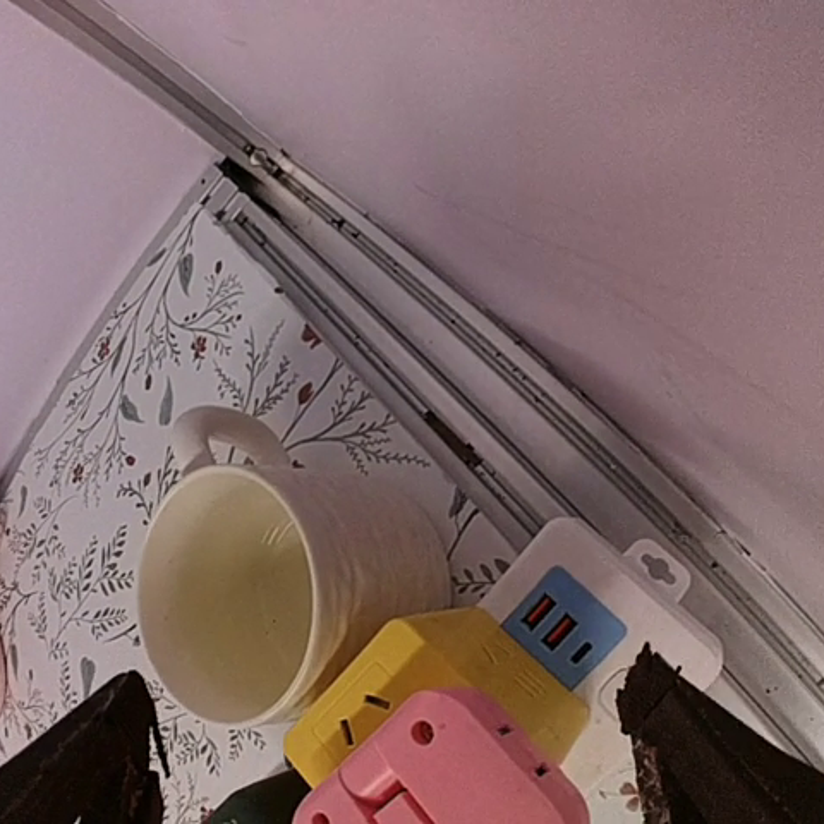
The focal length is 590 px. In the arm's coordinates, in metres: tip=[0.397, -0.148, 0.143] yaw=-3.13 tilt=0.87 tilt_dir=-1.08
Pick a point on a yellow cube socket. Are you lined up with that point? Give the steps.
Yellow cube socket: at (454, 648)
Going straight down, the gripper lands at: (458, 678)
Offset right in the picture ~ -0.011 m
Offset up in the picture ~ 0.004 m
Picture right, in the arm's axes = (cos(yaw), sin(yaw)) = (cos(-3.13), sin(-3.13)) = (-1.000, -0.012)
Picture up, in the arm's axes = (-sin(yaw), cos(yaw)) = (0.012, -1.000)
Move = offset right * picture right + offset up * picture up = -0.011 * (-1.000, -0.012) + 0.004 * (0.012, -1.000) = (0.011, -0.004) m
New position = tip + move = (0.397, -0.148) + (0.011, -0.004) = (0.408, -0.152) m
Length of the move = sqrt(0.011**2 + (-0.004)**2) = 0.012 m
Lined up (within 0.02 m)? 0.012 < 0.02, so yes
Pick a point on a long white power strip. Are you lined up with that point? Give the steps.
Long white power strip: at (582, 605)
Going straight down, the gripper lands at: (458, 678)
Offset right in the picture ~ 0.016 m
Offset up in the picture ~ 0.012 m
Picture right, in the arm's axes = (cos(yaw), sin(yaw)) = (cos(-3.13), sin(-3.13)) = (-1.000, -0.012)
Picture up, in the arm's axes = (-sin(yaw), cos(yaw)) = (0.012, -1.000)
Move = offset right * picture right + offset up * picture up = 0.016 * (-1.000, -0.012) + 0.012 * (0.012, -1.000) = (-0.016, -0.012) m
New position = tip + move = (0.397, -0.148) + (-0.016, -0.012) = (0.381, -0.160) m
Length of the move = sqrt((-0.016)**2 + (-0.012)**2) = 0.02000 m
Lined up (within 0.02 m)? 0.02000 >= 0.02, so no
